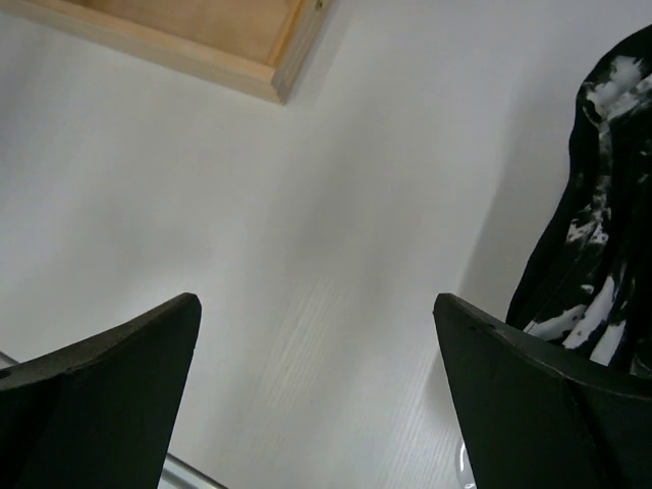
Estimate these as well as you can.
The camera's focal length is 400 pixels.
The arm's lateral step to align the jaws with the cloth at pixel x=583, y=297 is 0.162 m to the right.
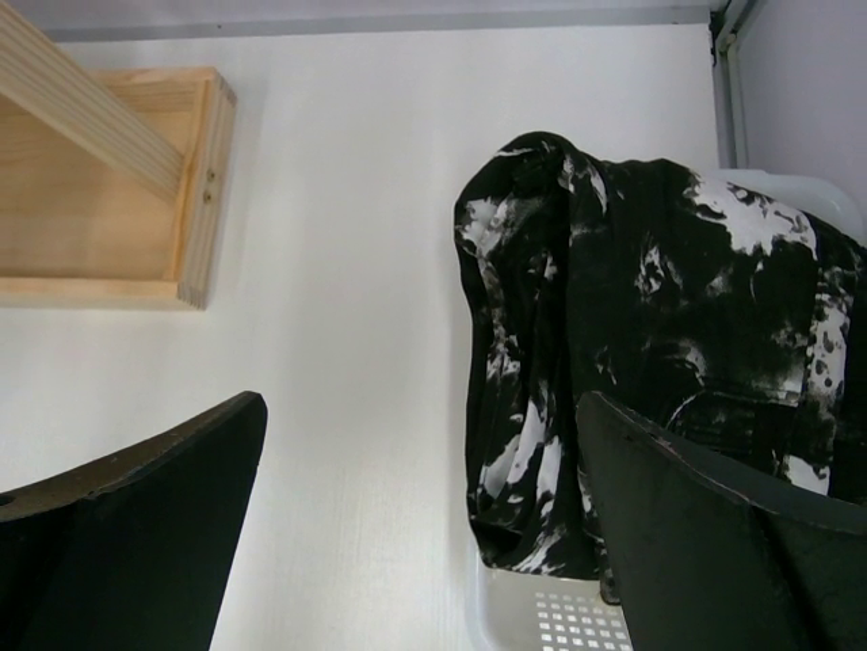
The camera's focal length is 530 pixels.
The arm's lateral step to align the jaws with the cloth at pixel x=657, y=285 is 0.145 m to the right.
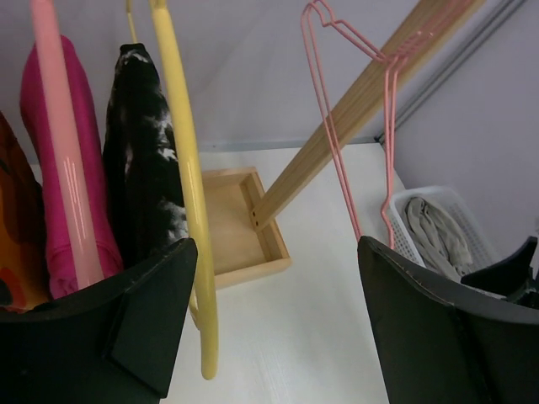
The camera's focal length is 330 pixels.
The arm's lateral step to align the jaws with the cloth at pixel x=139, y=153 is 0.112 m to the left.
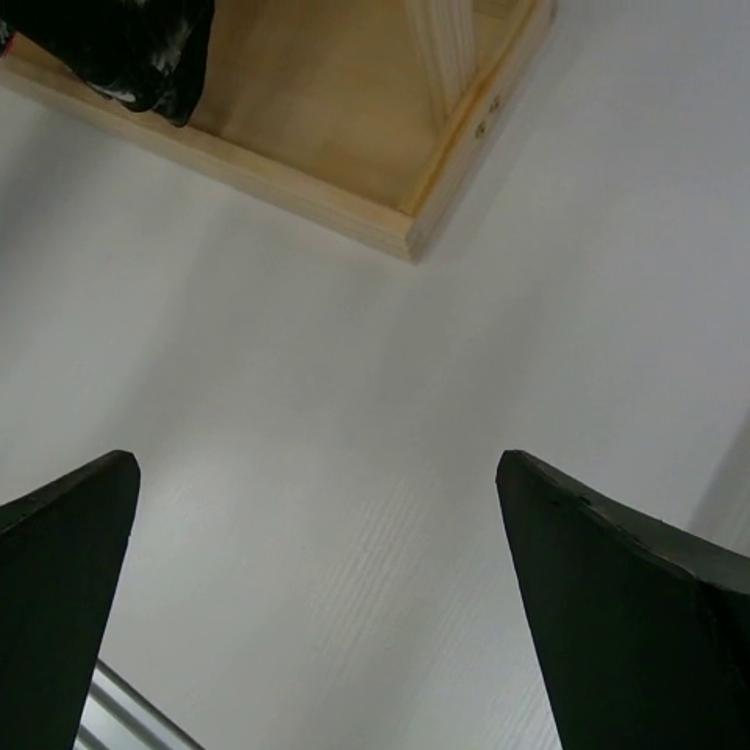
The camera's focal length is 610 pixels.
The arm's lateral step to align the jaws with the cloth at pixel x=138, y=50 is 0.127 m to the left.
